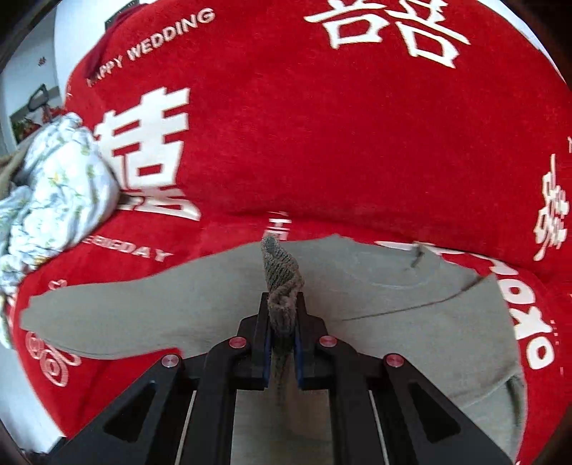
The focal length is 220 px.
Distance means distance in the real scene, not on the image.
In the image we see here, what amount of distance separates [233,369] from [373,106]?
29.7 cm

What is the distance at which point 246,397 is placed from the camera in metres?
0.158

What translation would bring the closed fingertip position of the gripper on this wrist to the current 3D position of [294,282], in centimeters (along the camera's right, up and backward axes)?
(0.6, 1.7, 1.5)

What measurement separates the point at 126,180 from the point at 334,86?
46.1 cm

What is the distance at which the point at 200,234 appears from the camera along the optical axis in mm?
399

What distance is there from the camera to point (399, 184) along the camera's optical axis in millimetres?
250

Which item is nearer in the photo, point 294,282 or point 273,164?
point 294,282

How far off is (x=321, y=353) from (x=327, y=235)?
0.281m

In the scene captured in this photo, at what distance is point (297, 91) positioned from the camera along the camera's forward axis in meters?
0.246

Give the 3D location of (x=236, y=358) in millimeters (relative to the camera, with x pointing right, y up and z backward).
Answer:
(-15, -39, -68)

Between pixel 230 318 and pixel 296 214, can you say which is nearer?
pixel 230 318

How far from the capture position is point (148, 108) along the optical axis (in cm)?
32.4

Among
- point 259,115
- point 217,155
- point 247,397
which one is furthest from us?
point 217,155

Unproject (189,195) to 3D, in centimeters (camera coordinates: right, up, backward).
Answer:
(-16.8, 9.1, -37.4)

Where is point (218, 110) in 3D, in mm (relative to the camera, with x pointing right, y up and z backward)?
(-100, 218, -300)

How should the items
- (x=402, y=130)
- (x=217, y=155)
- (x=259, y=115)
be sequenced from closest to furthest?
(x=402, y=130) → (x=259, y=115) → (x=217, y=155)

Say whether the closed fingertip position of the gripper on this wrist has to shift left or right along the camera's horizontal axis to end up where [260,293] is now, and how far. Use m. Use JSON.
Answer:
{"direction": "left", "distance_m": 0.024}

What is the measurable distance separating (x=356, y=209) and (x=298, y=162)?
0.337 feet

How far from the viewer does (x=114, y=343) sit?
19.7 centimetres

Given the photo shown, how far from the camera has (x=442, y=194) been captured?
9.21 inches

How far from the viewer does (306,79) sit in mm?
236

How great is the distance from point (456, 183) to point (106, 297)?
527mm

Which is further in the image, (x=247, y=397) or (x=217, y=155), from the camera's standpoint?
(x=217, y=155)

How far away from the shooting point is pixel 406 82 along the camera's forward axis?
191mm

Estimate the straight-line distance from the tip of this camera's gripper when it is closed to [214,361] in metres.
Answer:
0.071

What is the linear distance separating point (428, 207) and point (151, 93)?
0.536 m

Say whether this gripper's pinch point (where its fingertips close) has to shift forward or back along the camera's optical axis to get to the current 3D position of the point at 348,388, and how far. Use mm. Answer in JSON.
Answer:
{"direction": "back", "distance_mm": 78}
